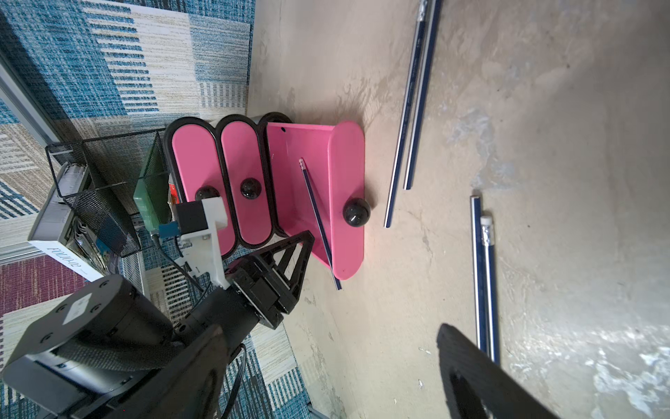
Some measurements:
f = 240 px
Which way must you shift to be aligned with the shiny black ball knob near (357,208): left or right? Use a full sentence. Aligning the TCP with the shiny black ball knob near (357,208) requires a shift to the right.
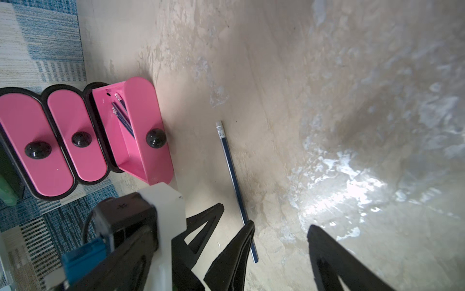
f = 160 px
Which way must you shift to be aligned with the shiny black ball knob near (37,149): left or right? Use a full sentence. Aligning the TCP with the shiny black ball knob near (37,149) requires a shift to the left.
